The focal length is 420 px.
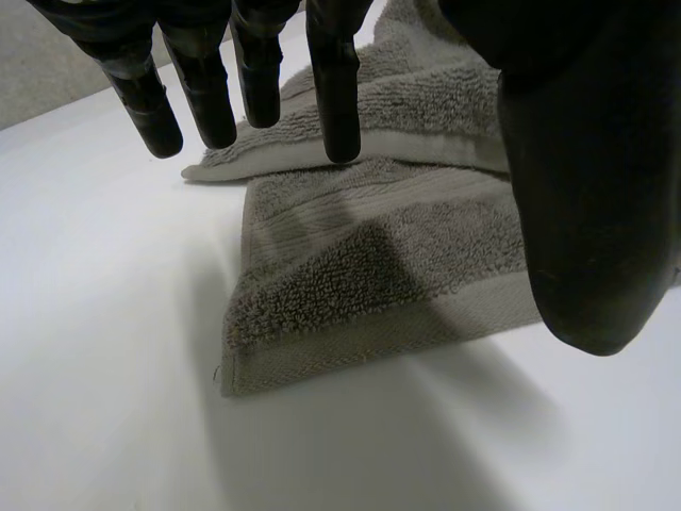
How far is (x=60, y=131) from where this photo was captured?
524mm

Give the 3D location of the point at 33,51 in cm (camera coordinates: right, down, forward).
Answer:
(-42.6, -28.7, 57.3)

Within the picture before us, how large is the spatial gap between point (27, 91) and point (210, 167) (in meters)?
0.490

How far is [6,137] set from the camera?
0.566 meters

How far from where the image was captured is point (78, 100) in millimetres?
622

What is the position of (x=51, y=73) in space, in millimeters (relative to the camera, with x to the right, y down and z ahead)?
(-416, -266, 593)

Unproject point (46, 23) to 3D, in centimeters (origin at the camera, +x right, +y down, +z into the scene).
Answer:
(-40.2, -32.0, 56.4)

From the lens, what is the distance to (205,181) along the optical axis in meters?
0.321

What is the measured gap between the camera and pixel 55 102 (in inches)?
24.15

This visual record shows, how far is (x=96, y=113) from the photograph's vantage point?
54.4cm

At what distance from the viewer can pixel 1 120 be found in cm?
59.9

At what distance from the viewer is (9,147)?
52.9cm

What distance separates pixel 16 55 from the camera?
569 mm
